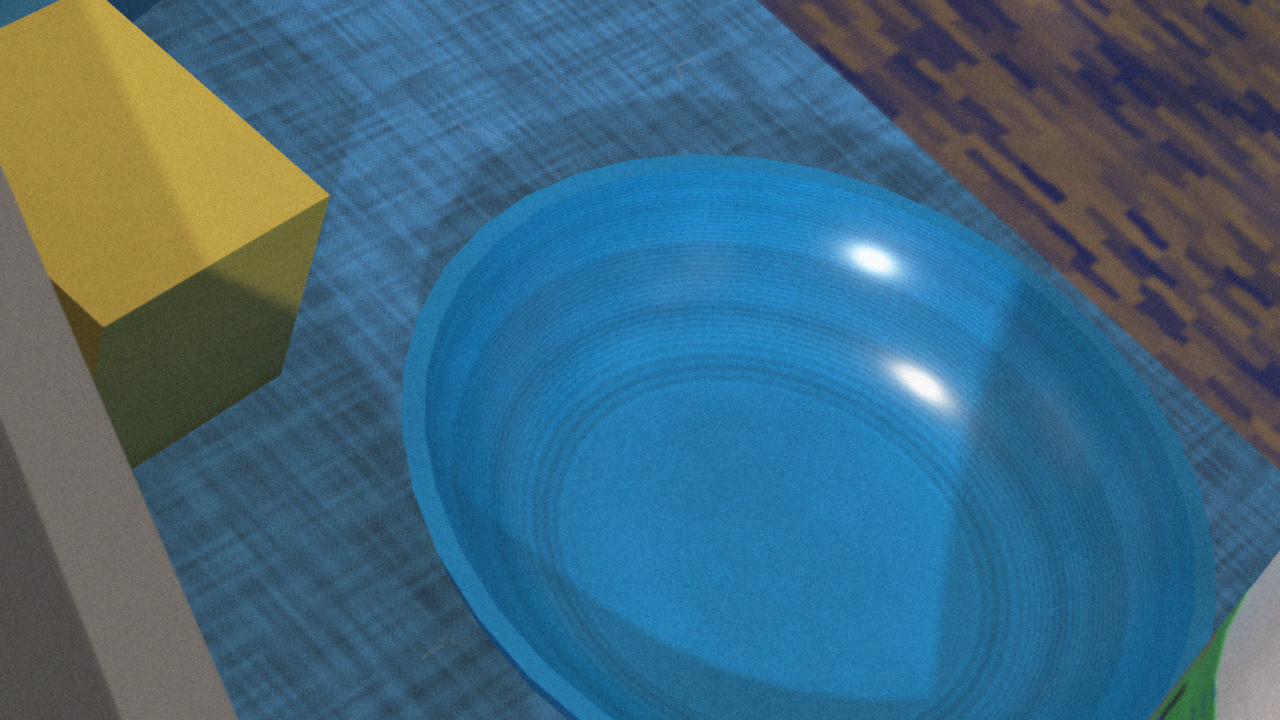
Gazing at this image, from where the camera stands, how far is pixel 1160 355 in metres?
1.807

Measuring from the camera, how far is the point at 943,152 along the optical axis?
1.884m

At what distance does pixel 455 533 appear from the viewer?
0.326 meters

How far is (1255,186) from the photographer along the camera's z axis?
1.959m

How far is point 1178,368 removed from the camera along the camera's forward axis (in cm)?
180.4

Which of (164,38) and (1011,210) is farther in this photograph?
(1011,210)

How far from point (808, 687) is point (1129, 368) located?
69 millimetres

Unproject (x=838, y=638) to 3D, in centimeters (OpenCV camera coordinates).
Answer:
(2.7, 3.8, 35.1)

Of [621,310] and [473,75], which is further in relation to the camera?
[473,75]

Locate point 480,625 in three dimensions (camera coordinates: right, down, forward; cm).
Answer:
(-1.9, 3.2, 31.4)

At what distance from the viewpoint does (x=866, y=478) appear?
1.220 ft

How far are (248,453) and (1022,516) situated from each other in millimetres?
110

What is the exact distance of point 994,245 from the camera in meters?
0.381

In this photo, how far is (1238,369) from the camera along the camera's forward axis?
1.820 m

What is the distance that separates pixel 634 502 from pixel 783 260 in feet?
0.156

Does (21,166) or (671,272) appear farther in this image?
(671,272)

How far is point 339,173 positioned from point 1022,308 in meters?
0.103
